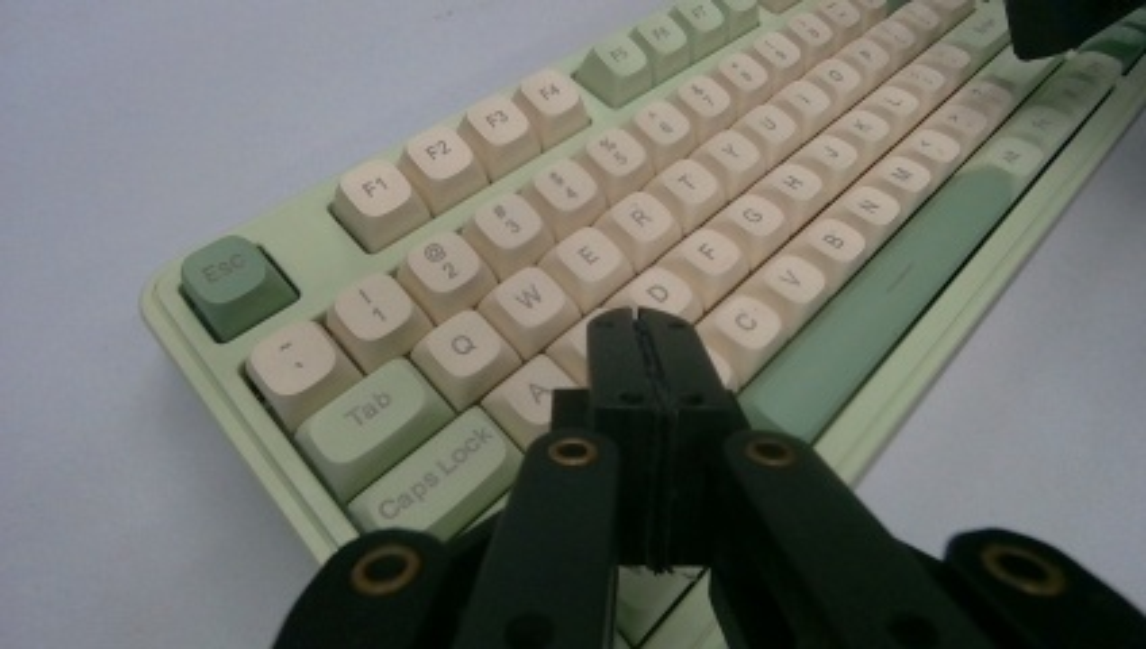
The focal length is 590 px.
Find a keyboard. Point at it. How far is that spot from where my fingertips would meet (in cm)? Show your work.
Where the fingertips would meet: at (623, 364), depth ≈ 11.4 cm
Keyboard: at (790, 171), depth ≈ 16.5 cm
Ahead = object depth − fingertip depth = 16.5 − 11.4 = 5.1 cm
Right of the fingertips ≈ 5.1 cm
Down from the fingertips ≈ -5.1 cm
Distance = √(ahead² + right² + down²) = √(5.1² + 5.1² + (-5.1)²) = 8.8 cm
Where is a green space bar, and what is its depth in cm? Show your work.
Pixel: (798, 393)
Edge pixels: (857, 276), (907, 326)
Apparent span = √((907 − 857)² + (326 − 276)²) = 71 px
Physical span ≈ 1.7 cm
Distance = focal length × physical span / apparent span = 590 × 1.7 / 71 = 14.1 cm
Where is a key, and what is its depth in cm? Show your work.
Pixel: (301, 371)
Edge pixels: (272, 335), (325, 403)
Apparent span = √((325 − 272)² + (403 − 335)²) = 86 px
Physical span ≈ 1.8 cm
Distance = focal length × physical span / apparent span = 590 × 1.8 / 86 = 12.3 cm
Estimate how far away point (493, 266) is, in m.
0.142
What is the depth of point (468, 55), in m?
0.236
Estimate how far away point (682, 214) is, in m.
0.155
